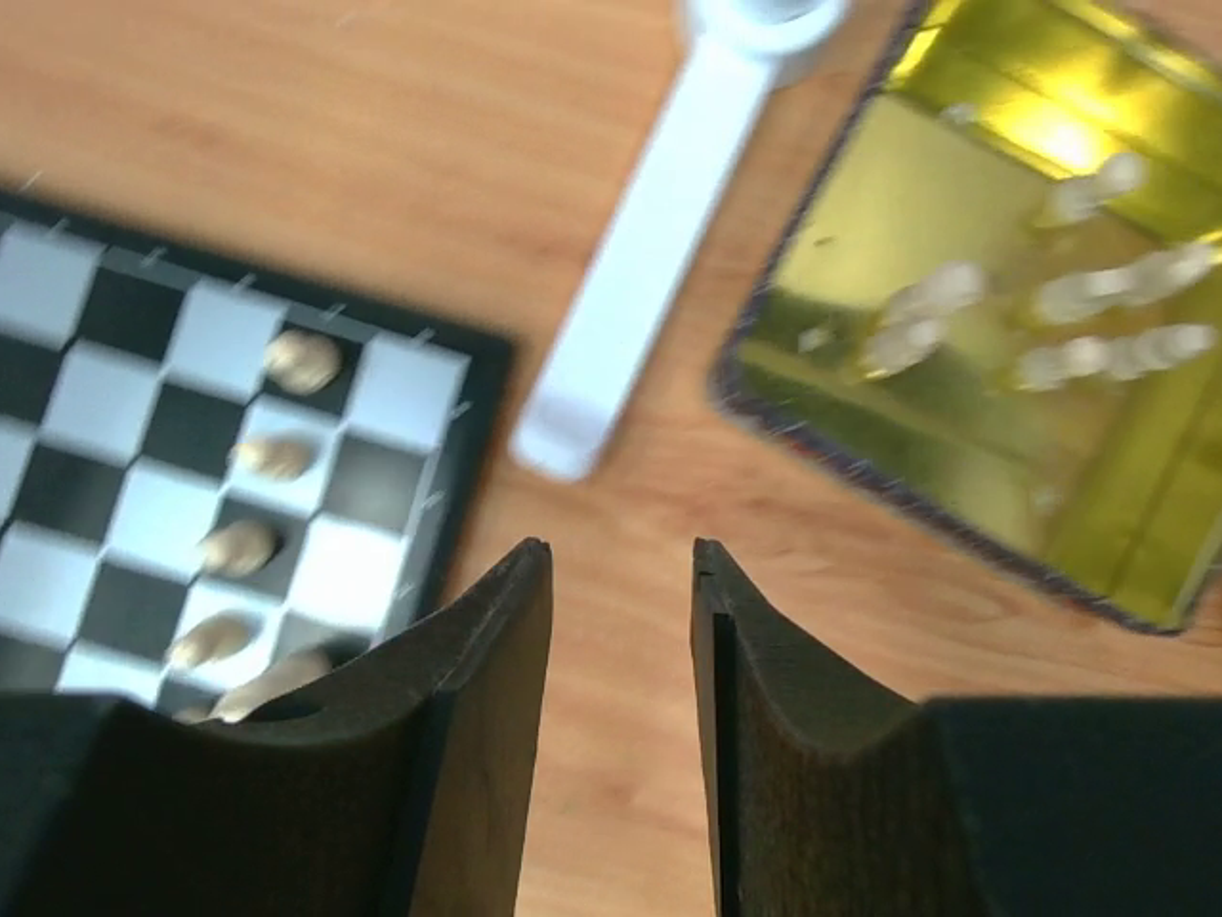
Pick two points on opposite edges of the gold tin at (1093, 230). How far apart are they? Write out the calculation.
Real size ~ 17.7 cm
Endpoints: (934, 526), (1192, 49)
Size in the image = sqrt((1192 - 934)**2 + (526 - 49)**2) = 542 px
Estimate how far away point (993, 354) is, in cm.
30.4
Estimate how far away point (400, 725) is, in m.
0.066
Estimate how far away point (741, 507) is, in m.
0.300
